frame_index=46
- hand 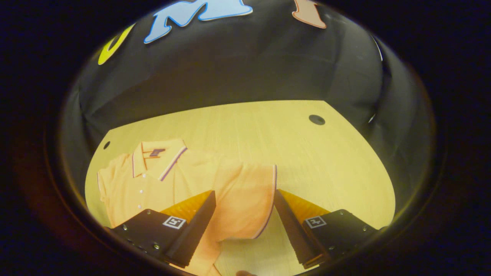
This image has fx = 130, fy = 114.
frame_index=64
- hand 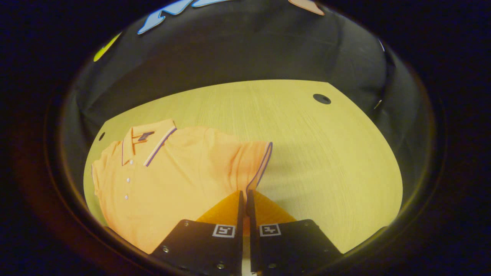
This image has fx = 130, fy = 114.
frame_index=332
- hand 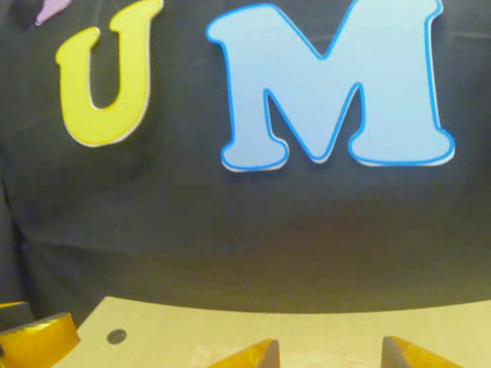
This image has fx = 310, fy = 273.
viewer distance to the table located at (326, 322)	53.8 cm
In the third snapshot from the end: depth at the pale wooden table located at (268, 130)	30.8 cm
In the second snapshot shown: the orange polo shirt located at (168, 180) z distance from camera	15.2 cm
